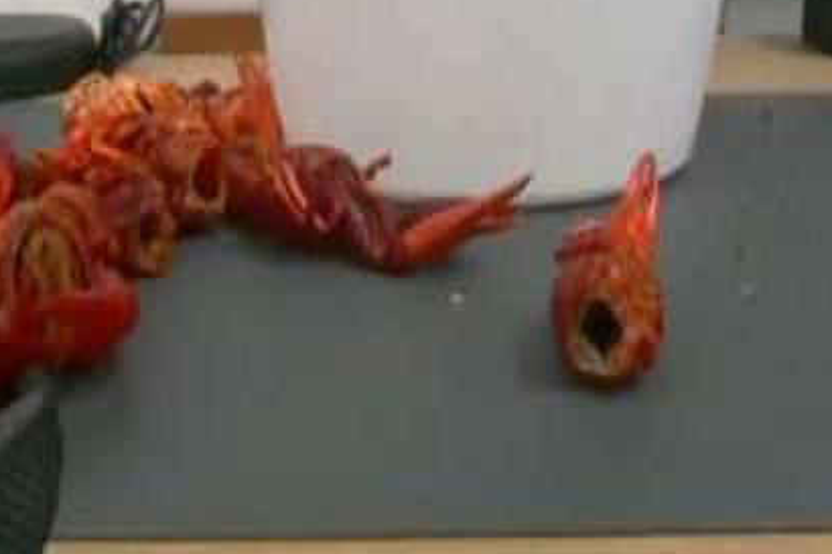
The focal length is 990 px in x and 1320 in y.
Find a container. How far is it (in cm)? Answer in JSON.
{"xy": [488, 33], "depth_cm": 35.2}
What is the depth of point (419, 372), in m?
0.262
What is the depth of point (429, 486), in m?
0.215
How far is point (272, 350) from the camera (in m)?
0.276
